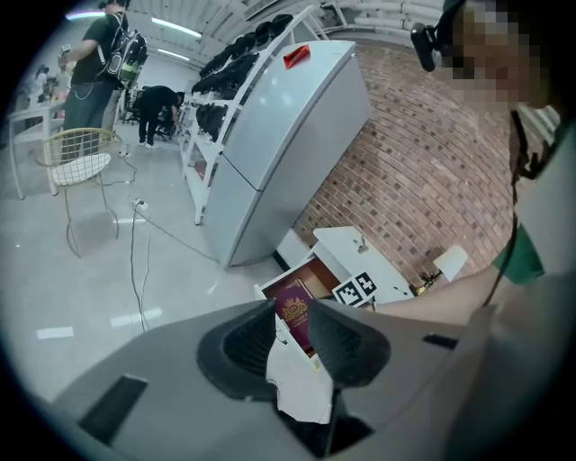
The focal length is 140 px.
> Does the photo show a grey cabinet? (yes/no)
Yes
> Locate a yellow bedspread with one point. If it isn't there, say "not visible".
not visible
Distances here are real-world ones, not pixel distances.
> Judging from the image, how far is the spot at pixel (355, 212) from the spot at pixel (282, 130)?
720 millimetres
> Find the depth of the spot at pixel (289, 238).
1231 millimetres
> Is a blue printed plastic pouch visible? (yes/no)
No
